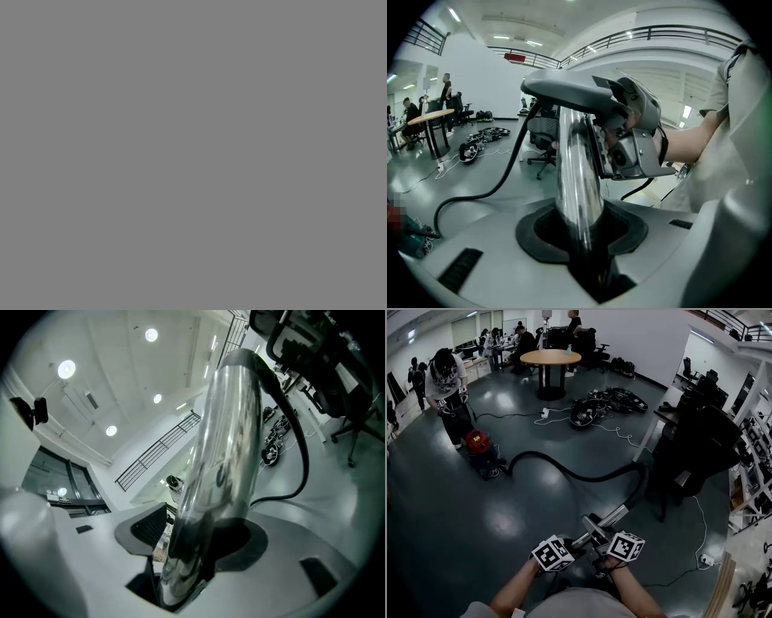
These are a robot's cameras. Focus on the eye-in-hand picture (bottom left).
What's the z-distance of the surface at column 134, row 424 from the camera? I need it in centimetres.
505.9cm

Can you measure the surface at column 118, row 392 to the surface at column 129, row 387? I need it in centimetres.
66.0cm

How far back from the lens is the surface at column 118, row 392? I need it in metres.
3.296m

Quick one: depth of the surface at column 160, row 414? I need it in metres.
5.629m

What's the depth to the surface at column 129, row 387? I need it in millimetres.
3548mm

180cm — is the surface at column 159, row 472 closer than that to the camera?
no

